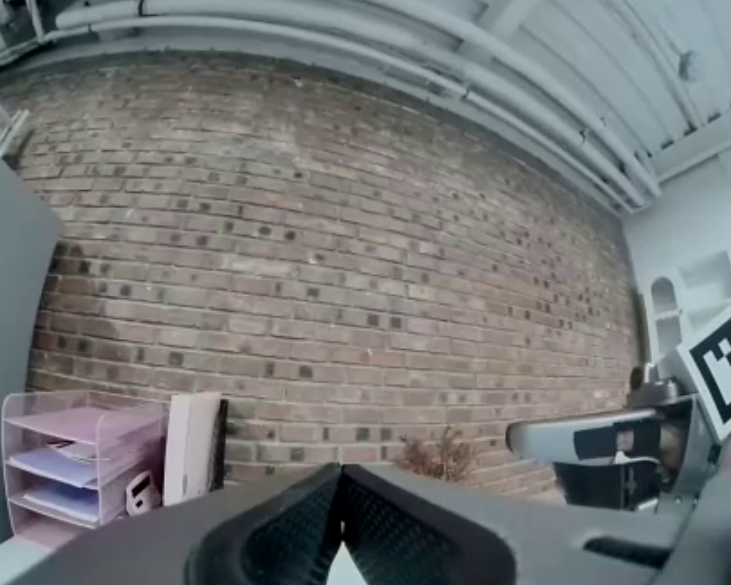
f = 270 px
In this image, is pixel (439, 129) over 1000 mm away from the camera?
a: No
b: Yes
b

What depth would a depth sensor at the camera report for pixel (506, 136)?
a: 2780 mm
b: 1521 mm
b

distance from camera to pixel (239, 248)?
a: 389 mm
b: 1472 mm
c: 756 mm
c

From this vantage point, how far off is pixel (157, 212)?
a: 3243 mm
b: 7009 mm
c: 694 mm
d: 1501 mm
c

